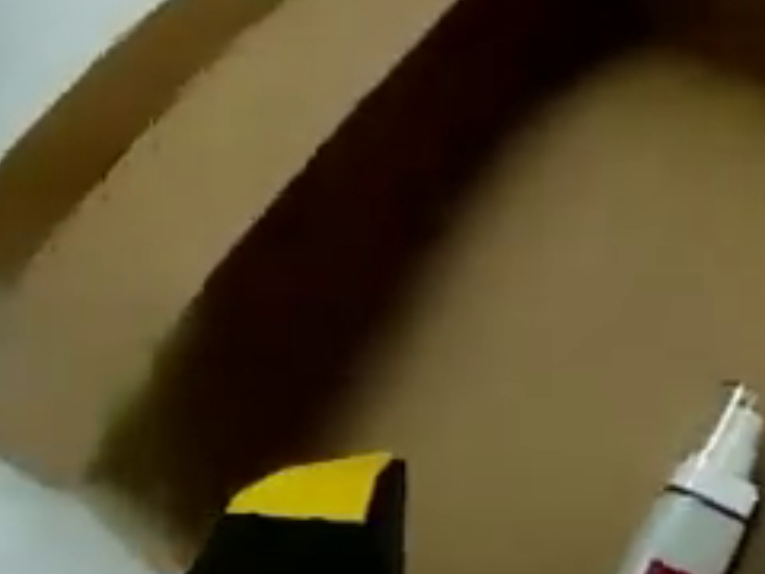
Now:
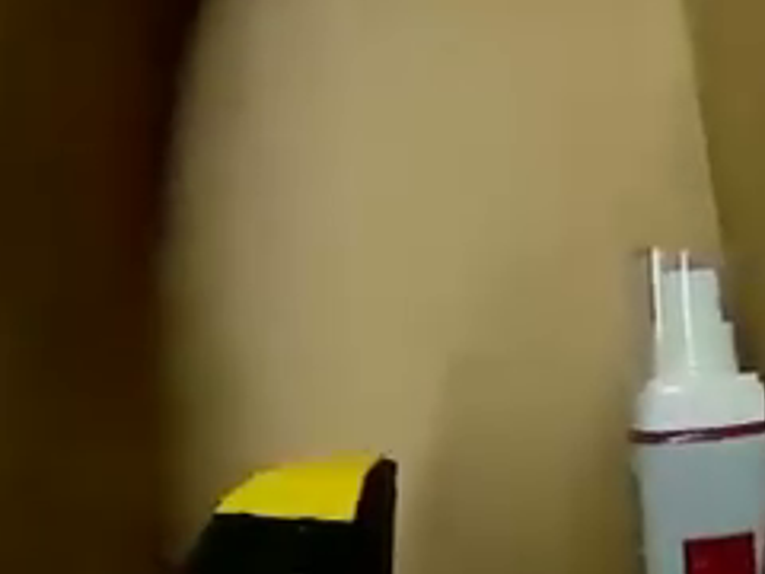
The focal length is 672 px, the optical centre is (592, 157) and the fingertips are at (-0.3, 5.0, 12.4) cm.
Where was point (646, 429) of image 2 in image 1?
[674, 484]
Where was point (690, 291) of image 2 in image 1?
[744, 422]
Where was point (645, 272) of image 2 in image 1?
[726, 397]
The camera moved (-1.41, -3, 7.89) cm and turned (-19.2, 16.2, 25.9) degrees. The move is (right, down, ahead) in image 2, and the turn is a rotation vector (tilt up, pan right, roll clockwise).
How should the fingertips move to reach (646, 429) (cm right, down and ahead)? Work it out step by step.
Match in image 1: (674, 484)
Lens distortion: noticeable, but triangulation still works here
Corrected for the turn = (674, 484) rotated by (19.2, -16.2, -25.9) degrees = (562, 219)
Parallax in y = 219 - 429 = -210 px
Pixels from centre = 219 - 157 = 62 px
Depth = (focal length · move down - pixels from centre · move ahead) / parallax = (672 · (-3) - 62 · 7.89) / (-210) = (-2016 - 489.18) / (-210) = -2505.18 / (-210) = 11.9 cm
Right of the camera ≈ 1.0 cm
Down from the camera ≈ 5.2 cm
Offset = (right, down, depth) - fingertips = (1.0, 5.2, 11.9) - (-0.3, 5.0, 12.4) = (1.3, 0.2, -0.5) cm
Is that point where the fingertips would close? yes
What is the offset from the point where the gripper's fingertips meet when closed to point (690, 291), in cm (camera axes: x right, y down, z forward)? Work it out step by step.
Match in image 1: (744, 422)
Lens distortion: too large to triangulate
Depth by eye ≈ 14.1 cm
Right of the camera = (x - centre x) · depth / focal length = (690 - 592) · 14.1 / 672 = 2.1 cm
Down from the camera = (y - centre y) · depth / focal length = (291 - 157) · 14.1 / 672 = 2.8 cm
Offset = (right, down, depth) - fingertips = (2.1, 2.8, 14.1) - (-0.3, 5.0, 12.4) = (2.4, -2.2, 1.7) cm
Is that point where the fingertips would close? no
